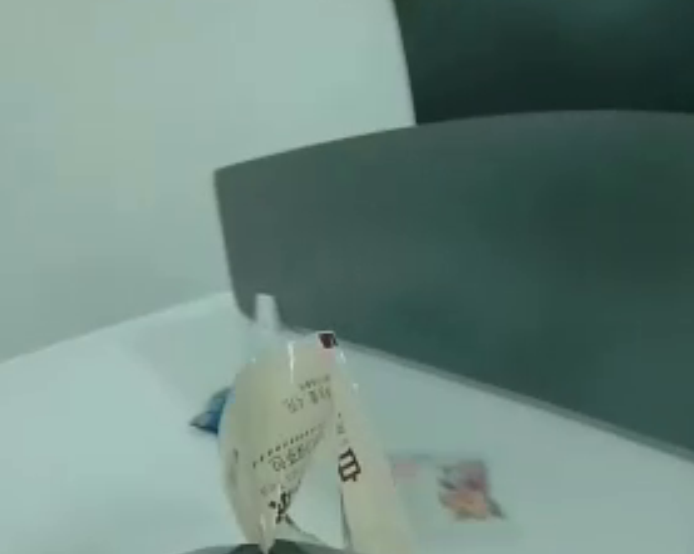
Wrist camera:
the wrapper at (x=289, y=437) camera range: 11 cm.
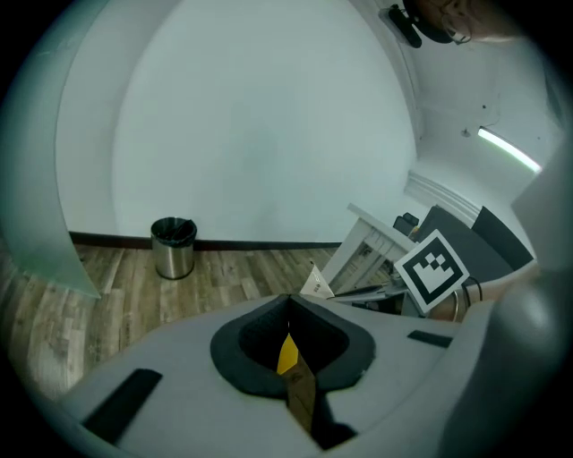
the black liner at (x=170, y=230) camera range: 64 cm.
